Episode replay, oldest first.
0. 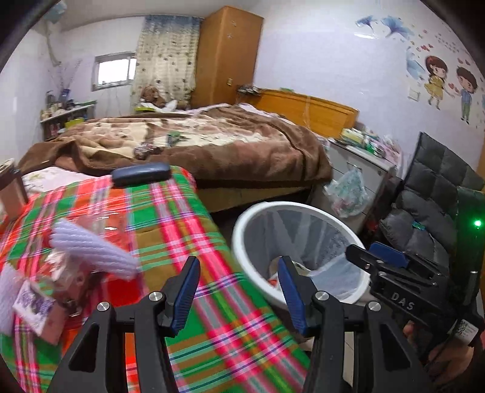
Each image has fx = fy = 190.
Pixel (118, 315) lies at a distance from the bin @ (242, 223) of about 252 mm.
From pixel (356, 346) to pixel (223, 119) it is 1691 mm.
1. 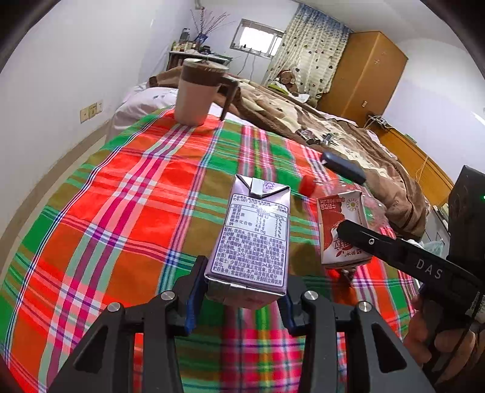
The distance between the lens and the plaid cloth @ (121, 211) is 158 mm.
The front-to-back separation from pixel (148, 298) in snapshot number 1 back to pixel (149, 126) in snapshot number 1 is 179 mm.
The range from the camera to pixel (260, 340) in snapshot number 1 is 119 mm.
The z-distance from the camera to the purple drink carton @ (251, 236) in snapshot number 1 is 93 mm.
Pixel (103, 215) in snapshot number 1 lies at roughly 148 mm from the camera.
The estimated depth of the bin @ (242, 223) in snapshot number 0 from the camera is 305 mm.
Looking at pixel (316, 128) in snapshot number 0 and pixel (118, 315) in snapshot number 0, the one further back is pixel (316, 128) in snapshot number 0.
